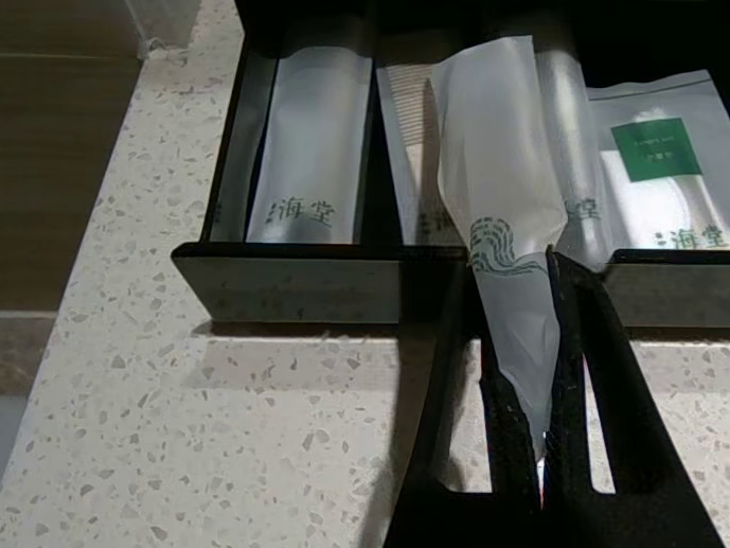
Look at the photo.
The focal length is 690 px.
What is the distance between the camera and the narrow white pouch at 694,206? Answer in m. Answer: 0.250 m
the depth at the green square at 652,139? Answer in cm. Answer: 26.4 cm
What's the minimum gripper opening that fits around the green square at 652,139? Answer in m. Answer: 0.028 m
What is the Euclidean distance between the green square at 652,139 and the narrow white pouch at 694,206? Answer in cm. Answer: 3.3 cm
